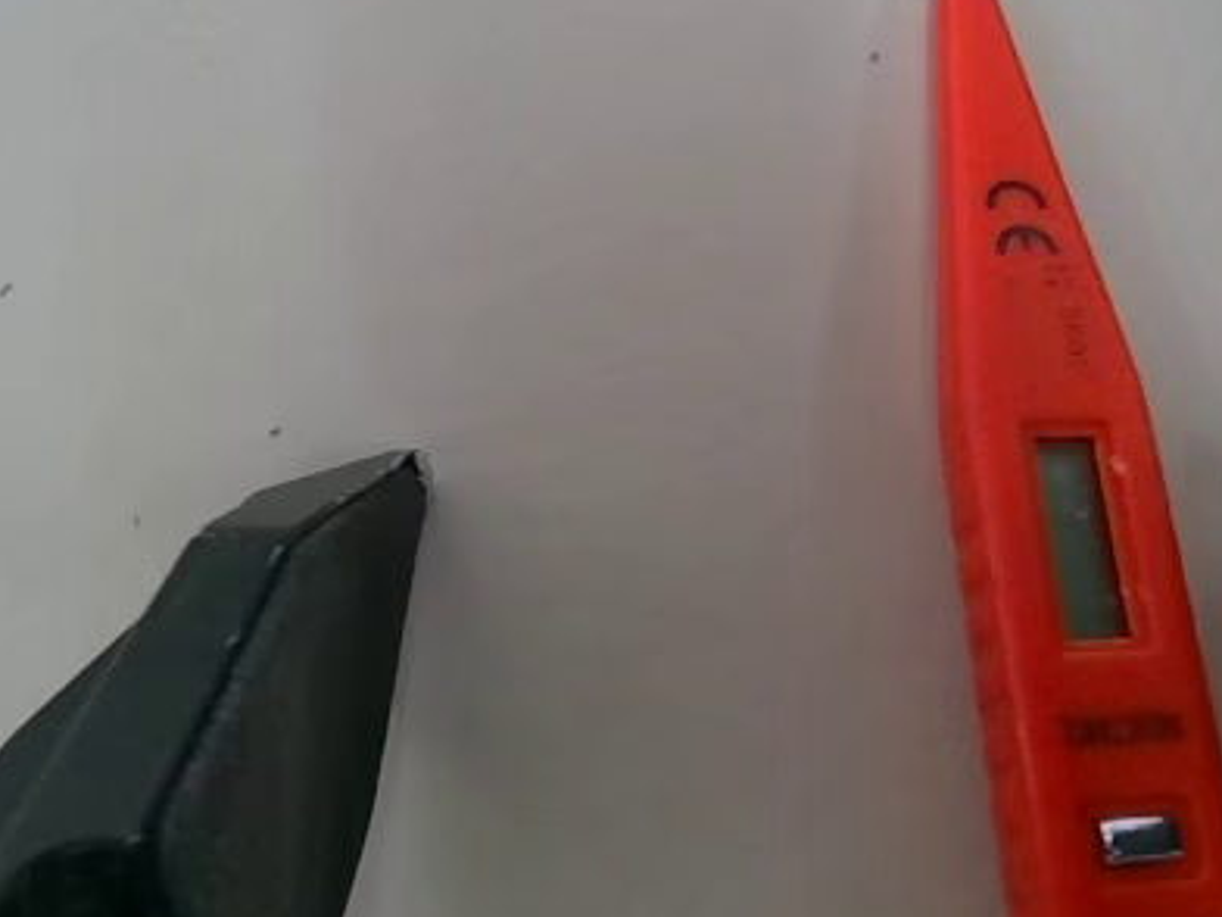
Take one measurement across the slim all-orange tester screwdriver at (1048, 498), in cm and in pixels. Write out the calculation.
True size: about 1.7 cm
Opposite edges: (951, 516), (1160, 478)
Apparent size = sqrt((1160 - 951)^2 + (516 - 478)^2) = 212 px
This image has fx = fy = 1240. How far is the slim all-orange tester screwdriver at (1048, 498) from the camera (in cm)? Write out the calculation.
Distance from the camera = focal length * true size / apparent size = 1240 * 1.7 / 212 = 9.9 cm
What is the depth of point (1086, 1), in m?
0.125
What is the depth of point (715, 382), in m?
0.110
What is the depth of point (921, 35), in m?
0.122
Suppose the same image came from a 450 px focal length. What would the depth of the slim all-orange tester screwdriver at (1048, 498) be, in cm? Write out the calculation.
Distance from the camera = focal length * true size / apparent size = 450 * 1.7 / 212 = 3.6 cm
